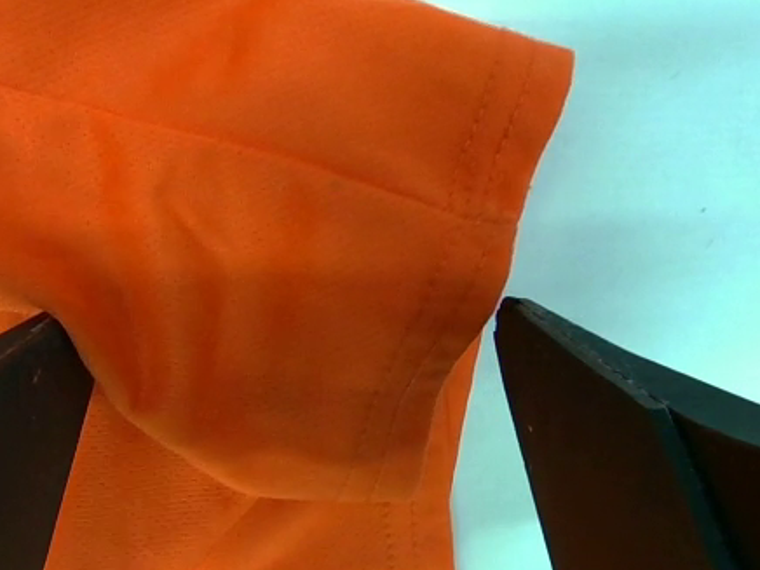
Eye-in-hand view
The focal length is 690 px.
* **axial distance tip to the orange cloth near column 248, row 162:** 1.7 cm.
